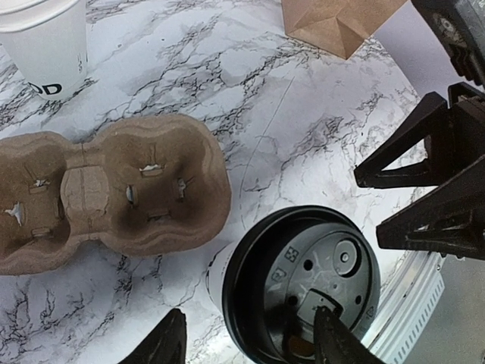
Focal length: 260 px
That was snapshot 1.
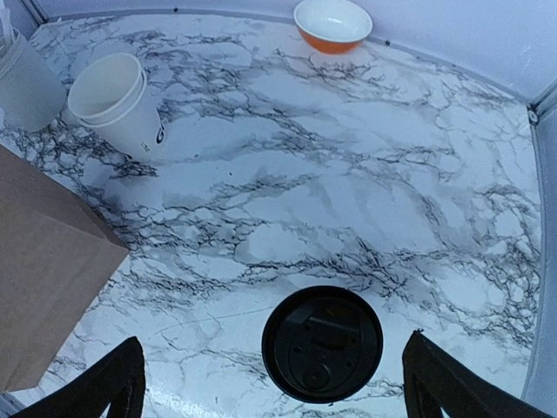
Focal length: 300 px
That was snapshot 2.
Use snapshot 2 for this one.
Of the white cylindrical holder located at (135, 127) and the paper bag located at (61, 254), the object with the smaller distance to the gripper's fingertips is the paper bag.
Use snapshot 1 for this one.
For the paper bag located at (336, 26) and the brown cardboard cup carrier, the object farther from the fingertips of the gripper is the paper bag.
